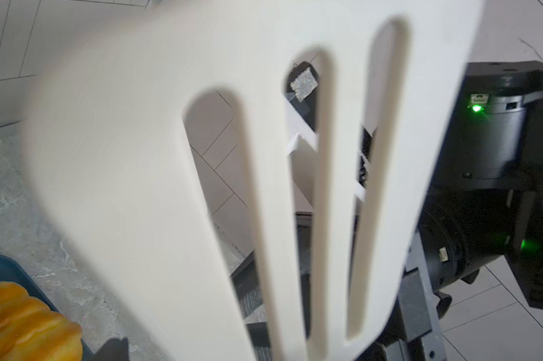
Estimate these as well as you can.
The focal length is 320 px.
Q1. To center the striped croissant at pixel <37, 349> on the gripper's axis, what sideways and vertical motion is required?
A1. Shift 0.178 meters left and 0.193 meters down.

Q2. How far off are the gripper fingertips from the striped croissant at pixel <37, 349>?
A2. Estimated at 0.300 meters.

